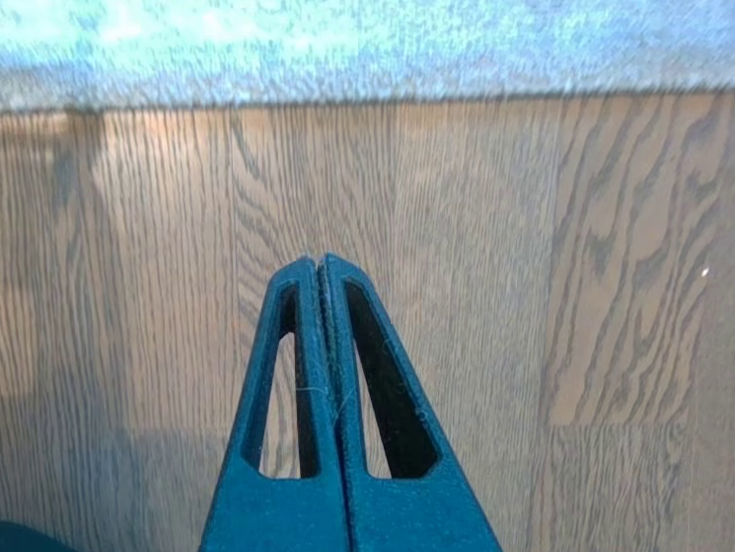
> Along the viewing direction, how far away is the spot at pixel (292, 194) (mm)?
503
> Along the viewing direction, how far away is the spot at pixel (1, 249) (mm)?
486
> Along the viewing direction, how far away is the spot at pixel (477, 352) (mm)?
544
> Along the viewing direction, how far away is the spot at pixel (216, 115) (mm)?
484
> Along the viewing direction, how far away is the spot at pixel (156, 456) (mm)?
537
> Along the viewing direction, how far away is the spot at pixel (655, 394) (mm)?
571
